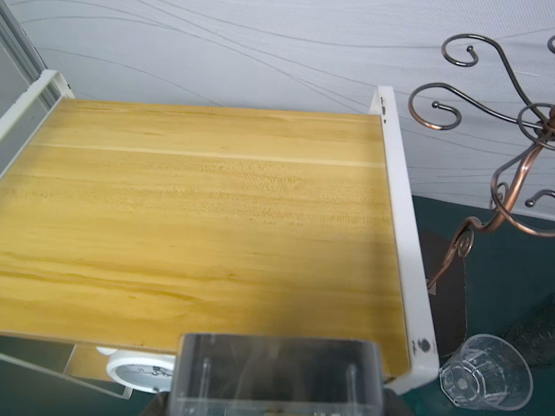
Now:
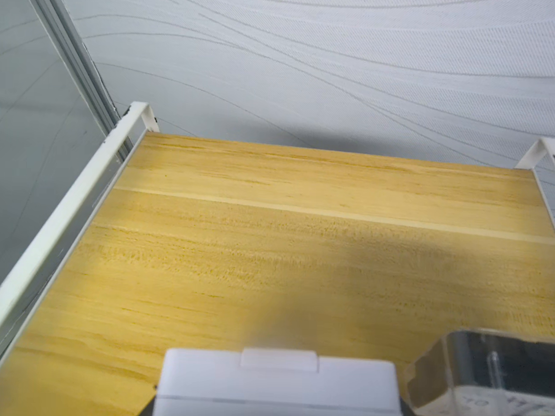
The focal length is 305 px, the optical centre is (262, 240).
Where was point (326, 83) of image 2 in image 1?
[255, 60]
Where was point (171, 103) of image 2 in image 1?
[116, 86]
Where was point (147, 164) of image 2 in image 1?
[60, 124]
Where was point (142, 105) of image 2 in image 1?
[52, 72]
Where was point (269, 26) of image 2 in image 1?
[196, 6]
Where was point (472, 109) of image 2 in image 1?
[383, 79]
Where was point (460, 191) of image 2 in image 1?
[319, 132]
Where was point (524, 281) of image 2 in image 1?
[352, 194]
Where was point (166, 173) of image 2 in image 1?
[77, 130]
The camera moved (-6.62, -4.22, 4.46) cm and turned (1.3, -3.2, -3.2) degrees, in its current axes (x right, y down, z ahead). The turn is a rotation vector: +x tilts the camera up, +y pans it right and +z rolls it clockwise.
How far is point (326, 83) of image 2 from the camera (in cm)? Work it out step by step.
In image 1: (255, 60)
Lens distortion: small, but non-square pixels can throw off triangulation
Depth by eye ≈ 46.4 cm
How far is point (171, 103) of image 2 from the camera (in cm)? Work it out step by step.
In image 1: (116, 86)
Lens distortion: small, but non-square pixels can throw off triangulation
Depth by eye ≈ 58.6 cm
